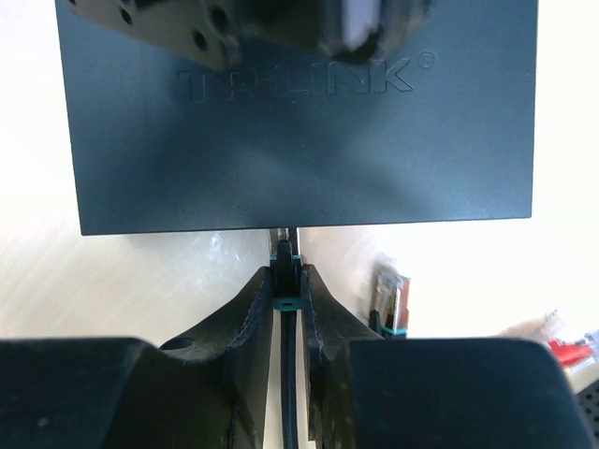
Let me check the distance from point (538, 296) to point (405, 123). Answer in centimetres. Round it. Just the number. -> 10
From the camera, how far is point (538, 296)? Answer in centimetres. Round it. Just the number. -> 15
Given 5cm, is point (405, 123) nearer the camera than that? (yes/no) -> no
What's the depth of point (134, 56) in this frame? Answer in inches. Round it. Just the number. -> 5
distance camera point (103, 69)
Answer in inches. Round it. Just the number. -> 5
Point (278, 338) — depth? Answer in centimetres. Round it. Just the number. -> 16
